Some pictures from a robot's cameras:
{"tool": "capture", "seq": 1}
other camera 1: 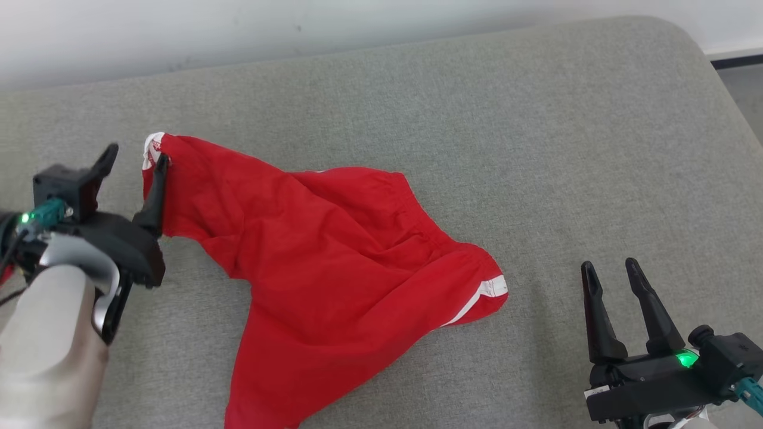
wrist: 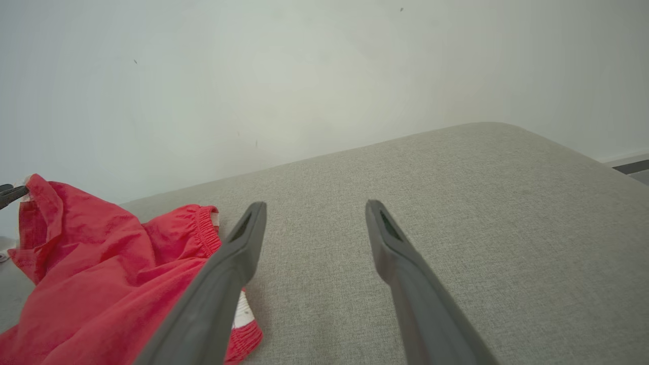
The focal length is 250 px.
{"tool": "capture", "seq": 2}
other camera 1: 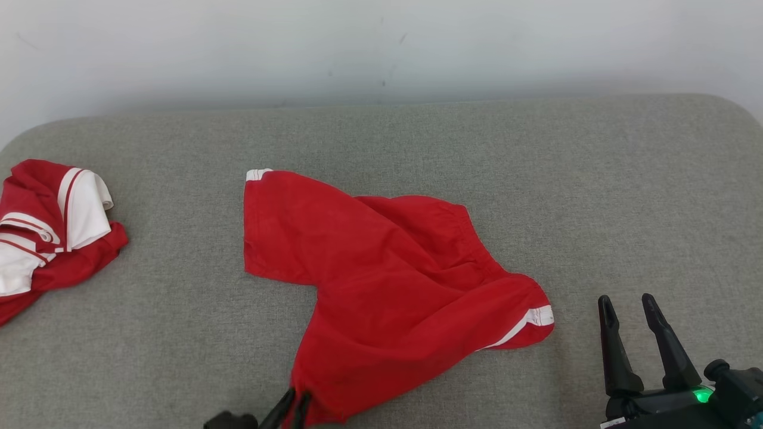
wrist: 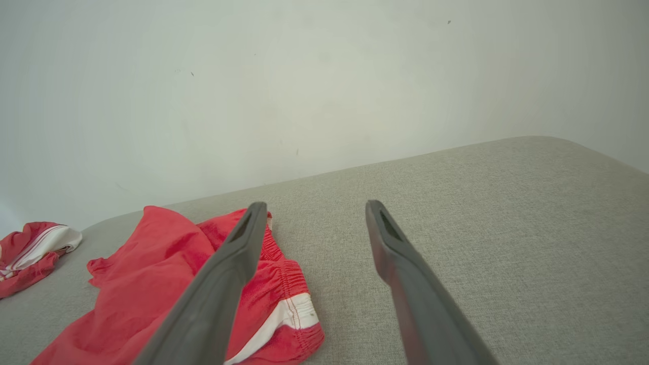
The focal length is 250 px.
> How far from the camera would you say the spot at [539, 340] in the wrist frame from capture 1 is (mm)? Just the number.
141
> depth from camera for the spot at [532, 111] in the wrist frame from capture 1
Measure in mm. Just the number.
573
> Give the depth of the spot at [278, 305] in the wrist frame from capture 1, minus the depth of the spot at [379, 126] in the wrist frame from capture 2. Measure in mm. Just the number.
-387
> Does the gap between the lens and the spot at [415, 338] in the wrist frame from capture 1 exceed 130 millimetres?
No
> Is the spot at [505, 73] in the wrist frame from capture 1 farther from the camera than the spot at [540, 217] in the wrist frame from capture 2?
Yes
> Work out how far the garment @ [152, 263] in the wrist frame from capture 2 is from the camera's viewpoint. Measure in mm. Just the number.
267
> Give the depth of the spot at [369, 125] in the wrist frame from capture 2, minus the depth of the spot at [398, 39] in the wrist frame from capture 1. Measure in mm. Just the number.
85
